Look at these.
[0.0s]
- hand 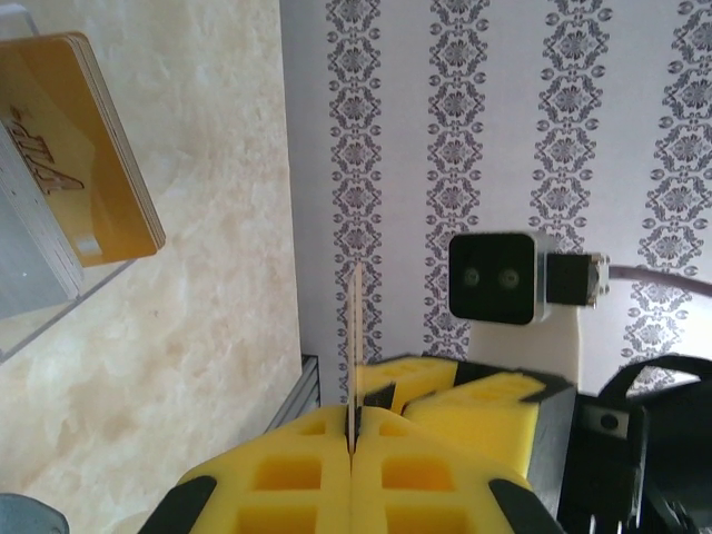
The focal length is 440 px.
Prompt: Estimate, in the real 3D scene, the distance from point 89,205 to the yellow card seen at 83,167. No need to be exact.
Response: 15 mm

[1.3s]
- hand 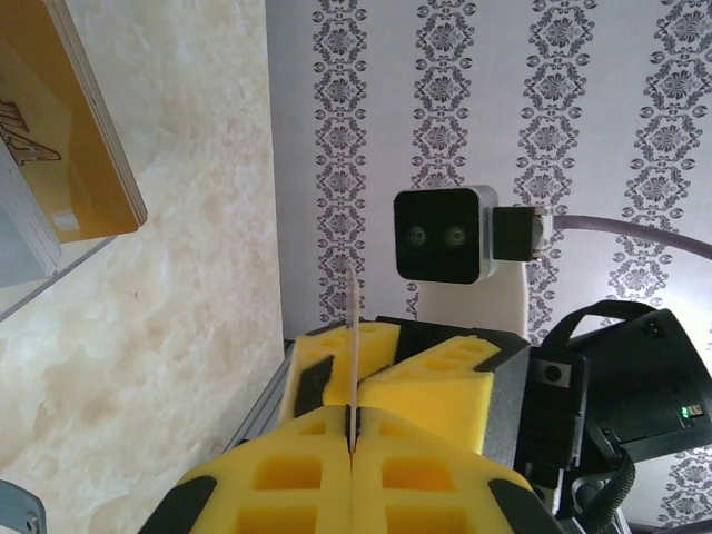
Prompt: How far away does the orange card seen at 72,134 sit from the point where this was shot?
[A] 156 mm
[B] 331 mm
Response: [A] 156 mm

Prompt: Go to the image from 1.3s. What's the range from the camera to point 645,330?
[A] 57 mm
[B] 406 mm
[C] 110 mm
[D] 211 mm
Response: [D] 211 mm

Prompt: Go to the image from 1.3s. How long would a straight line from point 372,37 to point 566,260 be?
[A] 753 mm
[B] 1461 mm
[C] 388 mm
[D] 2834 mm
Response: [C] 388 mm

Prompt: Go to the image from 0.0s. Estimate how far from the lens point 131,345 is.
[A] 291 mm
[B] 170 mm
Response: [A] 291 mm

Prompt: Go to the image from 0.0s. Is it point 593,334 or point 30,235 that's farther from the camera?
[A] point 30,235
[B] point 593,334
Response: [B] point 593,334

